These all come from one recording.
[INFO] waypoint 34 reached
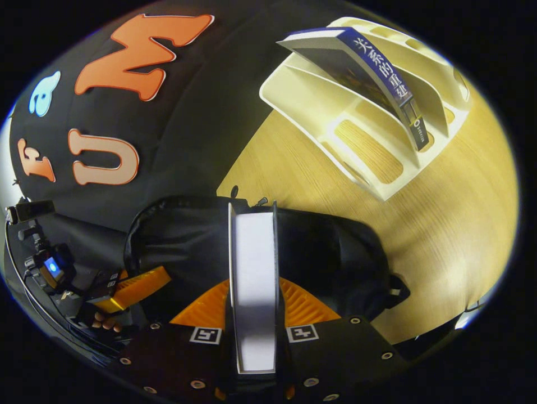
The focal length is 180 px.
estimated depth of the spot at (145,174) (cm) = 57
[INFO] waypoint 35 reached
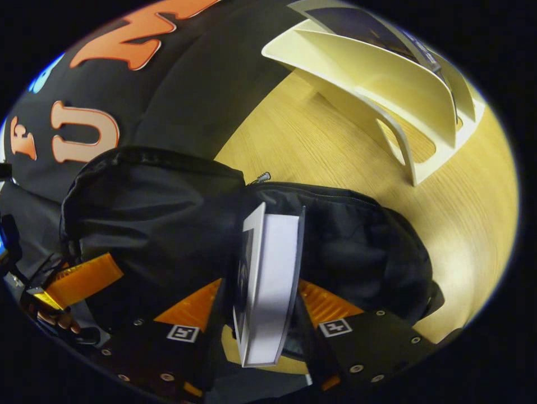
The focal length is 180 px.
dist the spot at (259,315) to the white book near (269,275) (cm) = 3
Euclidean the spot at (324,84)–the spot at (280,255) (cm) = 19
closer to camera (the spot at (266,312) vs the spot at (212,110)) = spot at (266,312)
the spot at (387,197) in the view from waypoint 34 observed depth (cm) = 24
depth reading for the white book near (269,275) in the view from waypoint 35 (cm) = 10
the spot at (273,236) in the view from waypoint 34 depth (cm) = 12
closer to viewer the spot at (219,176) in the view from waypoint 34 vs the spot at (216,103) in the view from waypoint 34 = spot at (216,103) in the view from waypoint 34
